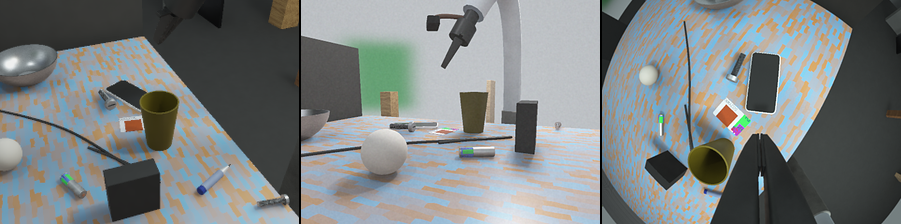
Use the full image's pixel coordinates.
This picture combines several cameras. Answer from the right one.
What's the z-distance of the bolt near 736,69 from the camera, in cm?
Roughly 28.8 cm.
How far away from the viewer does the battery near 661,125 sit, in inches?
Roughly 12.4 in.
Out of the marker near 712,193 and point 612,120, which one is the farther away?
Point 612,120.
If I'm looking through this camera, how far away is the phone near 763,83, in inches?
Roughly 11.7 in.
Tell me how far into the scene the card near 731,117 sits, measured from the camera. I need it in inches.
Roughly 12.3 in.
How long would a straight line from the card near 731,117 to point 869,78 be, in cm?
Roughly 177.0 cm.
